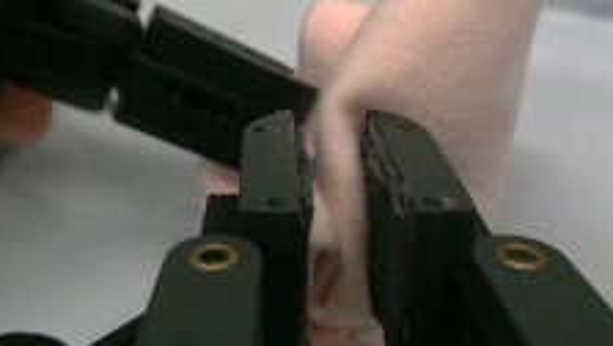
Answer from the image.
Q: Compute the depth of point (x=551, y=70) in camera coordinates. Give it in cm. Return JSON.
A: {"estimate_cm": 16.8}
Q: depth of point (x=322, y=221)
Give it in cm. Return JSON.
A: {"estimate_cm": 9.3}
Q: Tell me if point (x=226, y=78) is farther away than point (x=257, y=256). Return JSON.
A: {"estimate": true}
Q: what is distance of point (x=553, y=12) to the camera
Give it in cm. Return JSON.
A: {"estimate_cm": 18.3}
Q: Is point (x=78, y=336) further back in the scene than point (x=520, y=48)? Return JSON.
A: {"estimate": true}
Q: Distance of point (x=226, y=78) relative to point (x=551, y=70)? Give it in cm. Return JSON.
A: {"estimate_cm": 9.5}
